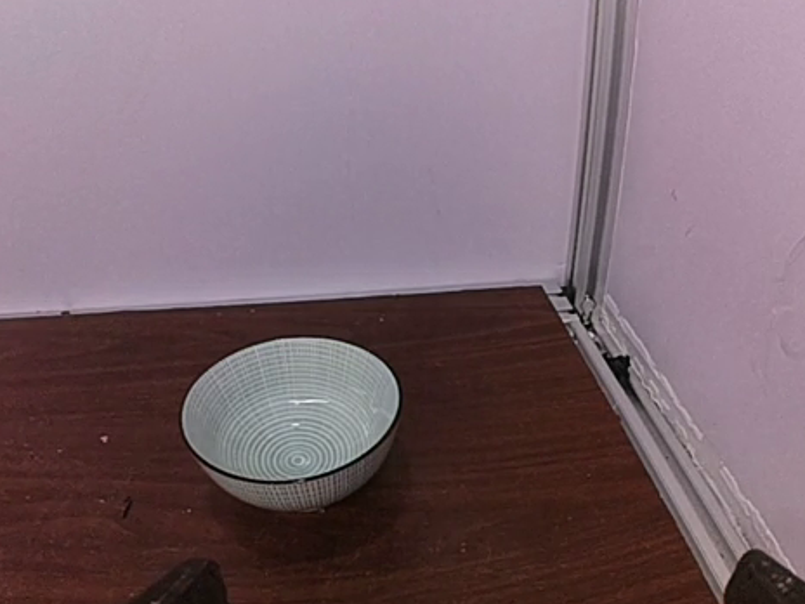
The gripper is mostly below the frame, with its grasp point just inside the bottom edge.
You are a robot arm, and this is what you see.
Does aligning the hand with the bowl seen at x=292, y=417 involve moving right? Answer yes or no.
No.
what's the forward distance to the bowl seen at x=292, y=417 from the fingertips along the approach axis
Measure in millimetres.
192 mm.
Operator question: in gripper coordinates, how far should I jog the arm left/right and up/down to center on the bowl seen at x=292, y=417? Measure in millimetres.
Left by 98 mm, then down by 105 mm.
